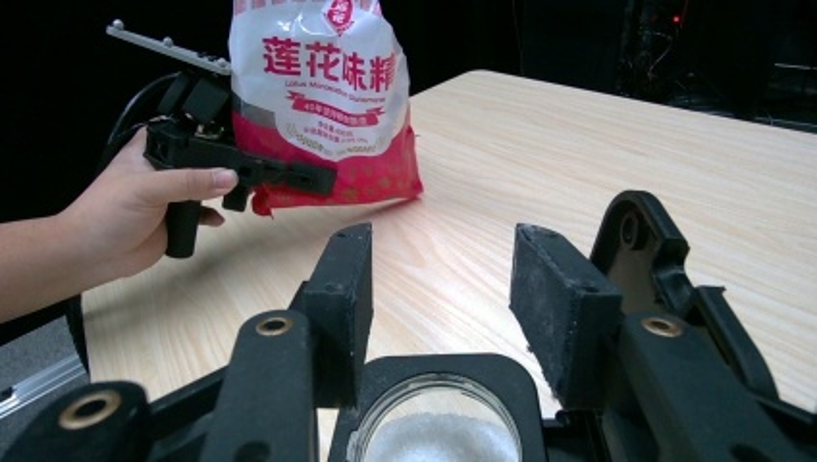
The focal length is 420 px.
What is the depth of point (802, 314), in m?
0.246
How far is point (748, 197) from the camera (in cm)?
33.3
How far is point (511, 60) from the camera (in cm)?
154.1
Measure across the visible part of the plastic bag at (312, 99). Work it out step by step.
True span ≈ 13.0 cm
Edges: (233, 109), (407, 89)
Span in pixels = √((407 - 233)² + (109 - 89)²) = 175 px
